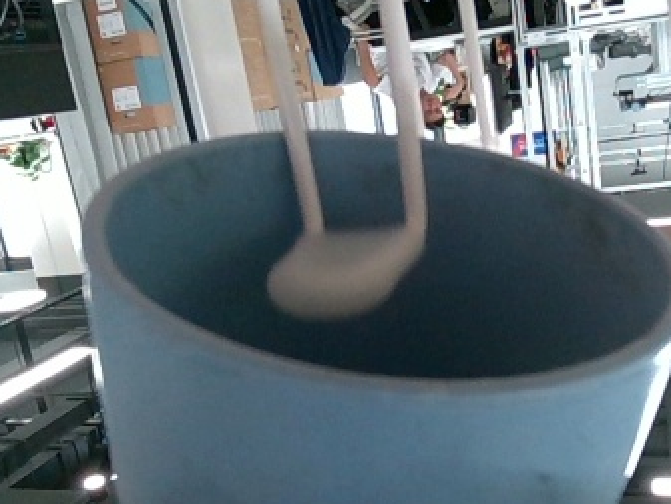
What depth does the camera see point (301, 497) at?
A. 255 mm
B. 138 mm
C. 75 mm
C
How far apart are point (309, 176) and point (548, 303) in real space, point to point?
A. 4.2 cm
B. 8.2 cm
A
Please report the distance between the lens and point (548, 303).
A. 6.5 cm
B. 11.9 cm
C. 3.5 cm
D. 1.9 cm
B
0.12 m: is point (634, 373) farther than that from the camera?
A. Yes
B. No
B
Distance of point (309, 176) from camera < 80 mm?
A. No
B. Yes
A
